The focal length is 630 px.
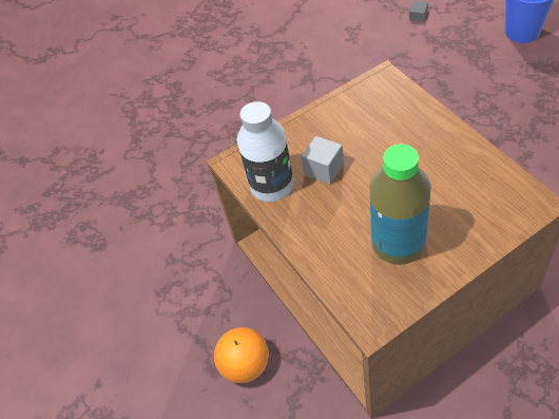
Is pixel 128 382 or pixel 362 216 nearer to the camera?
pixel 362 216

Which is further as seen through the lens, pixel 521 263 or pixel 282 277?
pixel 282 277

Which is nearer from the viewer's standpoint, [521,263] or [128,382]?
[521,263]

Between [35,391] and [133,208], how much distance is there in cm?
27.6

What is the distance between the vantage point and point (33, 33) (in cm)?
122.5

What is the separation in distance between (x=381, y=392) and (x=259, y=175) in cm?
26.1

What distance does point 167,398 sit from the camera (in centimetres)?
75.6

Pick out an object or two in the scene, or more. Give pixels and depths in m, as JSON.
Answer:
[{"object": "bottle", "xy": [400, 207], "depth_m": 0.548}, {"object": "block", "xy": [418, 11], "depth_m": 1.096}, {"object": "cup", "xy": [525, 13], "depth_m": 0.981}]

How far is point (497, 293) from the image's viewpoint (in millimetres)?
679

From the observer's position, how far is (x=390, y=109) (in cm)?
75.1

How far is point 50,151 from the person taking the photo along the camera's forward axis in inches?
40.49

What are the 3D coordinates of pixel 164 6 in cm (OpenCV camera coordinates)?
(-22.1, -39.0, 122.6)

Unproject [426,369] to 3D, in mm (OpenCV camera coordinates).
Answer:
(168, 183, 708)

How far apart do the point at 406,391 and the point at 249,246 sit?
282 mm

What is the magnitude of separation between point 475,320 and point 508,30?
0.575m

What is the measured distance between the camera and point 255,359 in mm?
717

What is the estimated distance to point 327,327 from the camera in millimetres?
769

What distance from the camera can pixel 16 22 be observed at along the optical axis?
1252 mm
